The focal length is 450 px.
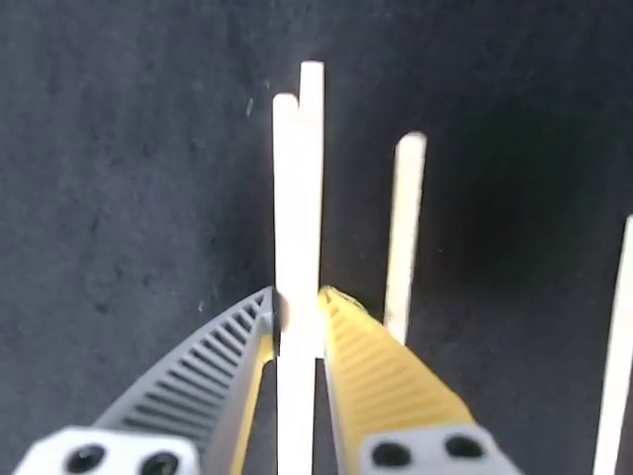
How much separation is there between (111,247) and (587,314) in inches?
5.29

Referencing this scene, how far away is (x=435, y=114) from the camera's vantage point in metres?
0.103

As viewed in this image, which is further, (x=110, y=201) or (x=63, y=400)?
(x=63, y=400)

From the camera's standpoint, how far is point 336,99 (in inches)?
3.97

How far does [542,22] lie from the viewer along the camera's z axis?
9.4 cm

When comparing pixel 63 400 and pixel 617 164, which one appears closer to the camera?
pixel 617 164

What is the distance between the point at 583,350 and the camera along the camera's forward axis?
0.453ft

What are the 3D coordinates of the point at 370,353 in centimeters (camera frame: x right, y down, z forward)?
(1.5, 2.8, 10.4)

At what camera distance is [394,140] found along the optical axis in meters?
0.106

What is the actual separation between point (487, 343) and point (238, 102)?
3.91 inches

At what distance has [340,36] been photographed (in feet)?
0.310

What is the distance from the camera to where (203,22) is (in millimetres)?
92

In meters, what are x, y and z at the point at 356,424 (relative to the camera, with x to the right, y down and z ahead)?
(0.010, 0.037, 0.086)

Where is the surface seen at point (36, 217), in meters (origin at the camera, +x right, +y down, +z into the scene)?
(-0.066, -0.004, 0.111)

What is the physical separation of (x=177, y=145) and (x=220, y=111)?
0.013 m

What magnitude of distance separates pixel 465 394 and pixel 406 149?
0.085 m

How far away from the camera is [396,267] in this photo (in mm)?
122

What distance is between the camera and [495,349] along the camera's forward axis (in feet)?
0.447

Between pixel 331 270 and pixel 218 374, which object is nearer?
pixel 218 374

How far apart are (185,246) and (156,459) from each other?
0.056 m

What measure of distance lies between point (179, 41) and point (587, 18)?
85 mm
